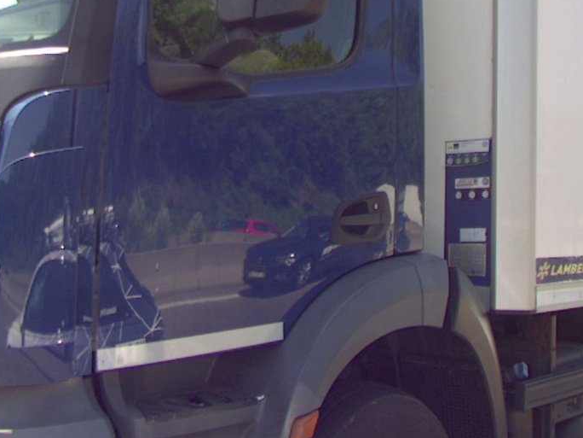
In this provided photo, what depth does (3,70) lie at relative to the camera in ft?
7.39

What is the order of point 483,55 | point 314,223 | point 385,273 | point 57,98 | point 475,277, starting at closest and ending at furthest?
point 57,98
point 314,223
point 385,273
point 475,277
point 483,55

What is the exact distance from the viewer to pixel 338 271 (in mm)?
2652

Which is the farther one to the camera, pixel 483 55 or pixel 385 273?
pixel 483 55

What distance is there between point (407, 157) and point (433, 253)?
2.08 feet

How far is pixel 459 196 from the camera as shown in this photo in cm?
353

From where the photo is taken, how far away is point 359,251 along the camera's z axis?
271 centimetres

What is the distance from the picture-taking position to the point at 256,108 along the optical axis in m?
2.38

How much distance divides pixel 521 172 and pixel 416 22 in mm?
747

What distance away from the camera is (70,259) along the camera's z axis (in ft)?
6.65

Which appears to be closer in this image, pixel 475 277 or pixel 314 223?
pixel 314 223

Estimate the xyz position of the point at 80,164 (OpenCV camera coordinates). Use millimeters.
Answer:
(-510, -127, 1999)

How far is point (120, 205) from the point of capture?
2.07 metres

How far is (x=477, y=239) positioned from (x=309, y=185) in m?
1.13

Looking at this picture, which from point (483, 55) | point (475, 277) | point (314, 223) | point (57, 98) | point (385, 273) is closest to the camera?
point (57, 98)

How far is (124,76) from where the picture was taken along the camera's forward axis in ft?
6.83

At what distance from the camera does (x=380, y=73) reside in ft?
9.26

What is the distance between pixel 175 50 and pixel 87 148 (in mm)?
334

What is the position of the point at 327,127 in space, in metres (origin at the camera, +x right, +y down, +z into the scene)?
(0.10, -0.27, 2.61)

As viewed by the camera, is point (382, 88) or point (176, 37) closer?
point (176, 37)

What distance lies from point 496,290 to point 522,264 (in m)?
0.17

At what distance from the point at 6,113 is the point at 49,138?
0.67ft

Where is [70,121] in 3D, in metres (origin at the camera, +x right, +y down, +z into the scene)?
(-0.55, -0.23, 2.06)
